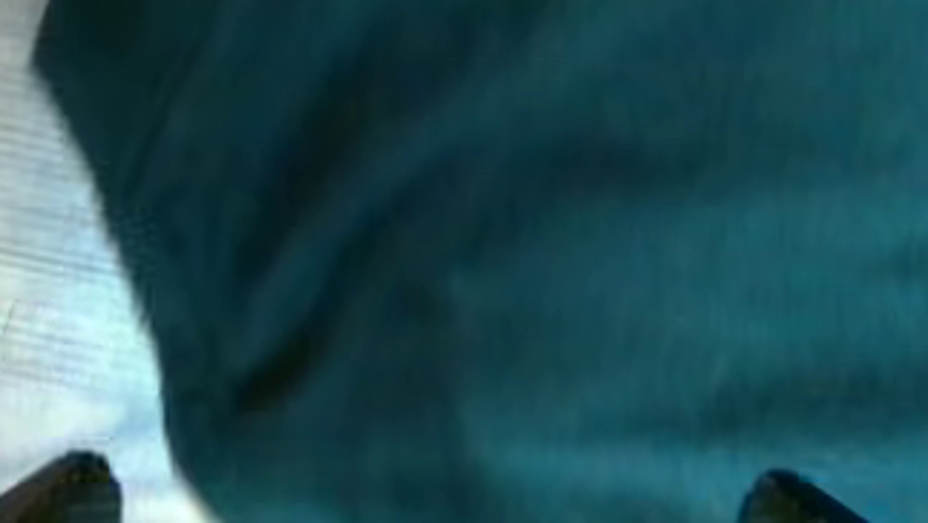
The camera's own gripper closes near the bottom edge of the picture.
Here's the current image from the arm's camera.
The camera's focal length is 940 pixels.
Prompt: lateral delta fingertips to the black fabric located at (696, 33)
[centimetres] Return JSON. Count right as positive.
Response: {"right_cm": 3.6}

